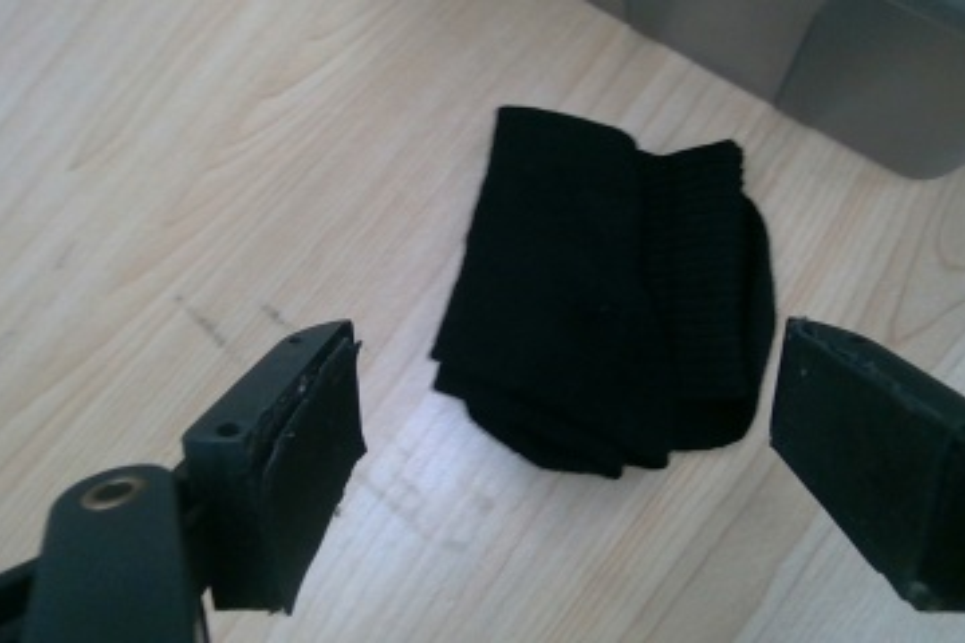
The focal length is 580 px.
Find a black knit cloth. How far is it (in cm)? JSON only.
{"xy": [604, 338], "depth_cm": 16.0}
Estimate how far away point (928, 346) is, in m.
0.17
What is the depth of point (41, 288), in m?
0.23
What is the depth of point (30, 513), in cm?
21.7
